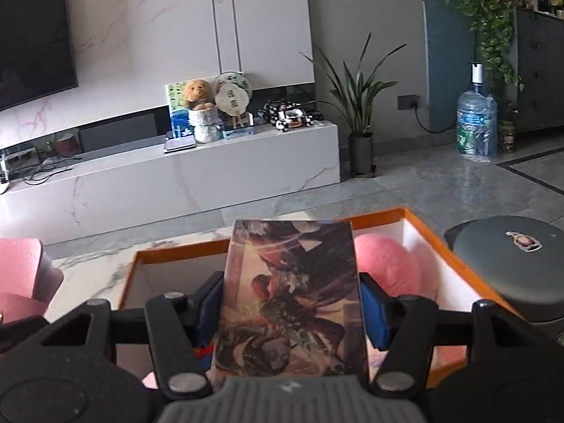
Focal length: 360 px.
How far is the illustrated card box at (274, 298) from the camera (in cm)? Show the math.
True span ~ 4.9 cm
Edge pixels: (221, 301), (359, 295)
Span in pixels = sqrt((359 - 221)**2 + (301 - 295)**2) = 138 px
Distance from the camera = focal length * true span / span in pixels = 360 * 4.9 / 138 = 12.8 cm
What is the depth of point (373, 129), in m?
2.046
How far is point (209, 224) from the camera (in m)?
1.518
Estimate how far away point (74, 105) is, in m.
1.487
